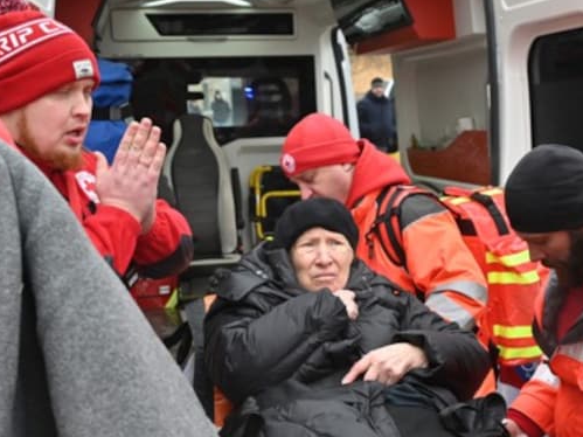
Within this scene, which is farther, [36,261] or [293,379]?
[293,379]

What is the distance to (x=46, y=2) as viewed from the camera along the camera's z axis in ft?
11.5

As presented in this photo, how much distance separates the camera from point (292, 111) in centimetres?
761

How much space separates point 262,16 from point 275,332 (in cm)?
546

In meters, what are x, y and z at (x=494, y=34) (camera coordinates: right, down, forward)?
(0.98, -0.89, 4.16)

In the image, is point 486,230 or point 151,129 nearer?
point 151,129

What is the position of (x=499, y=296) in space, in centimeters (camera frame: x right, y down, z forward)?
(74, 28, 306)

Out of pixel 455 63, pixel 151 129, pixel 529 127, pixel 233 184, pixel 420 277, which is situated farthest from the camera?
pixel 233 184

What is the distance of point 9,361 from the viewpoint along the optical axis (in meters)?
0.80

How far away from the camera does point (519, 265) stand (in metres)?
3.00

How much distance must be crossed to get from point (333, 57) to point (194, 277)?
2.26 metres

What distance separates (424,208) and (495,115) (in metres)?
1.30

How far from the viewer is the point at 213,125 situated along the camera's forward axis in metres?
7.55

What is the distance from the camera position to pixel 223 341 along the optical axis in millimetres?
2518

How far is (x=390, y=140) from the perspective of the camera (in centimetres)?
1111

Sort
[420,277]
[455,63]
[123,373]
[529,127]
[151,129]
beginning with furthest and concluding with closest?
[455,63], [529,127], [420,277], [151,129], [123,373]

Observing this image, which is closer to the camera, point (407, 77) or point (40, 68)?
point (40, 68)

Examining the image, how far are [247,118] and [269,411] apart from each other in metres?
5.47

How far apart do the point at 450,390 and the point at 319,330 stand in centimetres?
46

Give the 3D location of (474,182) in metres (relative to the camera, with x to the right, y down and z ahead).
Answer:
(1.14, -0.22, 5.34)

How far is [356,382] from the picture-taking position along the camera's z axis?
243 cm

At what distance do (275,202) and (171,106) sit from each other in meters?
1.21

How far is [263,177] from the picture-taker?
7.41m
